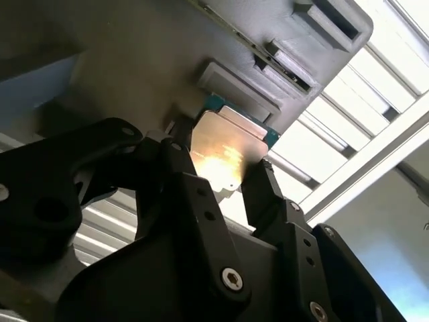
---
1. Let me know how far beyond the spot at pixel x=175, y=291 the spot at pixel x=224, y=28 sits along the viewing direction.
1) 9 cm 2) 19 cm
1
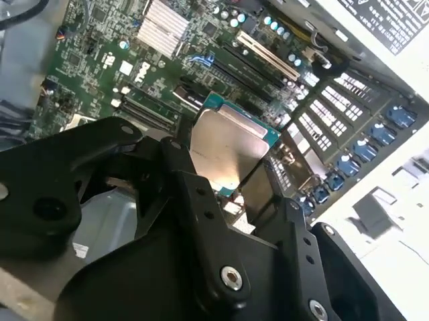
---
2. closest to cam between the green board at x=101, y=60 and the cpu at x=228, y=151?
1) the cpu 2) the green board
1
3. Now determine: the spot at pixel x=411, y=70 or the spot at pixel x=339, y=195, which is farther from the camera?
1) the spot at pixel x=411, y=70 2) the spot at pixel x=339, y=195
2
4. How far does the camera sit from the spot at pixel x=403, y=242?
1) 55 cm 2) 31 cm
1
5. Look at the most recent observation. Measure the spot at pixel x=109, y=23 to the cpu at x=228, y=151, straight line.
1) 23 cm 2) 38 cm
1
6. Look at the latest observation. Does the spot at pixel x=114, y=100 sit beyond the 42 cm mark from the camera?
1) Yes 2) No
2
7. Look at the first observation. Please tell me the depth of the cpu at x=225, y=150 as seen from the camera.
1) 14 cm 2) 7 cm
1
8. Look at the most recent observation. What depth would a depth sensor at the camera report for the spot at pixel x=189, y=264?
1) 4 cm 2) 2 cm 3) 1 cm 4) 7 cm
4
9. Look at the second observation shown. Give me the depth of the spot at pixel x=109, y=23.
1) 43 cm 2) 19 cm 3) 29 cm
3
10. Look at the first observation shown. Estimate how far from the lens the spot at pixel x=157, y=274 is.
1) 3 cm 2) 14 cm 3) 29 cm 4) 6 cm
4
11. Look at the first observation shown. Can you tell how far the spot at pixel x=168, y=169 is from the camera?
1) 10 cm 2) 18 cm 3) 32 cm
1
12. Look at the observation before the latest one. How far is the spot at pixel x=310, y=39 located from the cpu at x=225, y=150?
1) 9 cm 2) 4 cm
1
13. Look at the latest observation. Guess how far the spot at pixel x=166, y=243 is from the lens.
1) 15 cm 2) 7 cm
2
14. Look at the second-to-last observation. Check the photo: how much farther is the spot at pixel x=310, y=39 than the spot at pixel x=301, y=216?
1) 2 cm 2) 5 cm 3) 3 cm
2
